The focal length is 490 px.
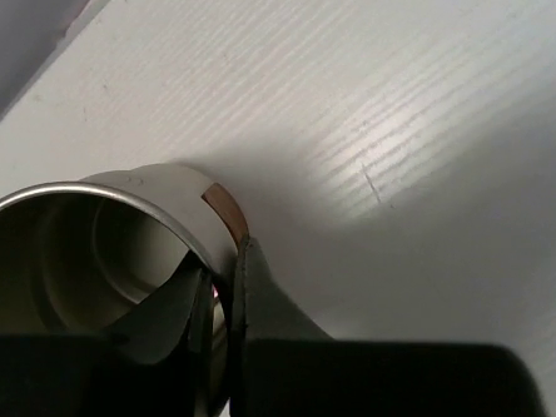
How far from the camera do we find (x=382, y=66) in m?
0.18

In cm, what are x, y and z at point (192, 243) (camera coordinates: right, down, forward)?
(-2.0, 0.8, 11.6)

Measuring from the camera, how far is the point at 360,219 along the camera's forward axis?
184 millimetres

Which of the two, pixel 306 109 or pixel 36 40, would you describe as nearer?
pixel 306 109

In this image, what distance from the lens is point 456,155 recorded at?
17.2 cm

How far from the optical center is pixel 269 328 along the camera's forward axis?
0.08 meters

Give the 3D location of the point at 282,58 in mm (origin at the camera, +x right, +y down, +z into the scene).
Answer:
(2, -58, 188)

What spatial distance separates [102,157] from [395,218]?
131mm

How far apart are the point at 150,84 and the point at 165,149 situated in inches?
1.14

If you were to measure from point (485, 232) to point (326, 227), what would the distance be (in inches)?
2.17

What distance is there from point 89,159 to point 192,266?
12.8cm

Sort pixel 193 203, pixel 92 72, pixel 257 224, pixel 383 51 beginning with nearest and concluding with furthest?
pixel 193 203, pixel 383 51, pixel 257 224, pixel 92 72

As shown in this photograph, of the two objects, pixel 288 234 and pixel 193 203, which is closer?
pixel 193 203

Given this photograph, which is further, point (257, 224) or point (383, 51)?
point (257, 224)

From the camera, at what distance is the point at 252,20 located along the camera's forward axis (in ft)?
0.62

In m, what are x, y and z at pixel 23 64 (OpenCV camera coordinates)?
(-0.129, -0.073, 0.238)

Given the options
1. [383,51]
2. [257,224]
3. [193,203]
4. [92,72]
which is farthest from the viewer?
[92,72]

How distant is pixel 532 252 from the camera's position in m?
0.17

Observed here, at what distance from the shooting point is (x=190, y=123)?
202mm

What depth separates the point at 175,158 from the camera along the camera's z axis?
0.21m

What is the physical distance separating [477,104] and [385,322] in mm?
84

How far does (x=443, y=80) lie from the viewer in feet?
0.56
